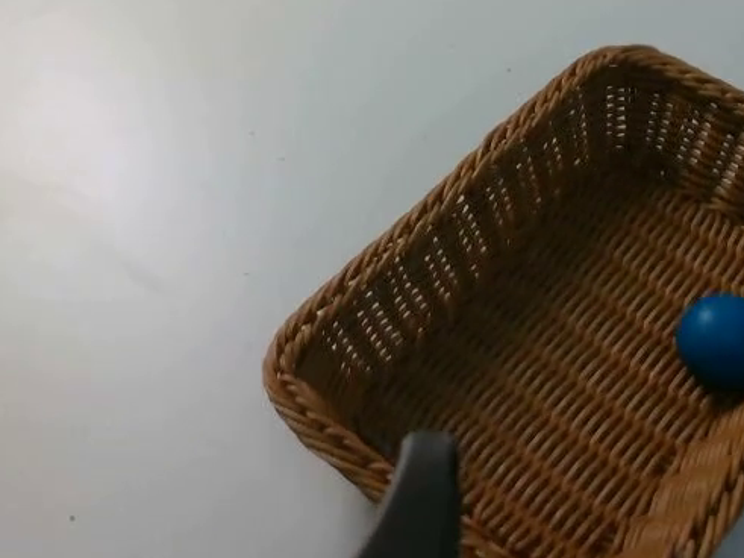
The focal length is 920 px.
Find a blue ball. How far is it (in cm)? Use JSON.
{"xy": [725, 334], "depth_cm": 42.7}
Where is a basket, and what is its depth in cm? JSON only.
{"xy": [505, 322], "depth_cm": 47.7}
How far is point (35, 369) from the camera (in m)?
0.46
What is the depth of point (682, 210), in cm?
52.1
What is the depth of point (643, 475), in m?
0.42
